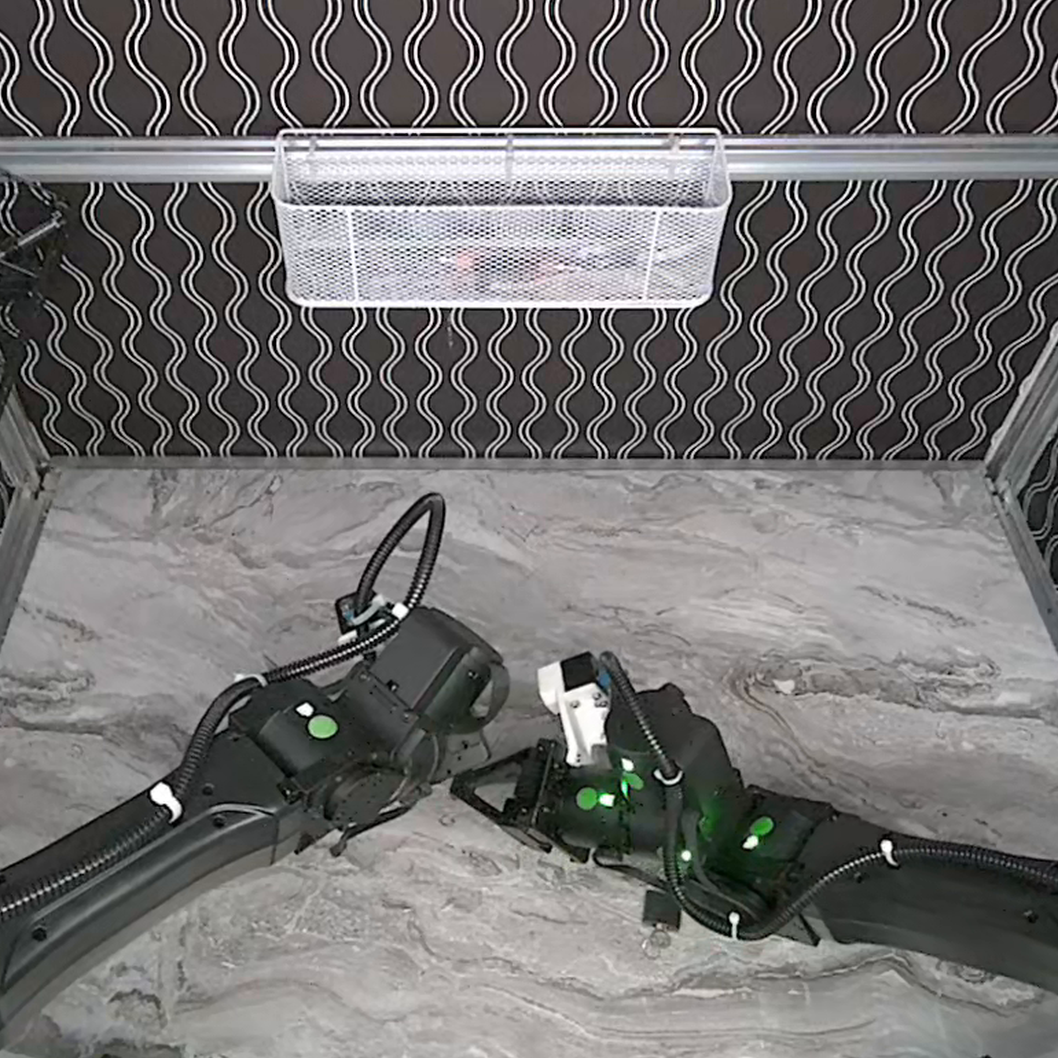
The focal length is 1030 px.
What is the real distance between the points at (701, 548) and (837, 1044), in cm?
52.0
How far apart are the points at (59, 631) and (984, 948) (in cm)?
89.2
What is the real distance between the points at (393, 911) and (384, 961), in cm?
4.3
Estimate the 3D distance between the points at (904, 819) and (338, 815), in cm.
62.6
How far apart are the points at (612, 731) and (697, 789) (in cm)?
6.5
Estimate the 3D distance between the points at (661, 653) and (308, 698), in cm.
57.3
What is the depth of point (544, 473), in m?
1.23
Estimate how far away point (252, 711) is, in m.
0.56
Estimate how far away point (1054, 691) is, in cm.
103.0
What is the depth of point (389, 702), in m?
0.60
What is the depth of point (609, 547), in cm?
114.9
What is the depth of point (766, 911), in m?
0.62
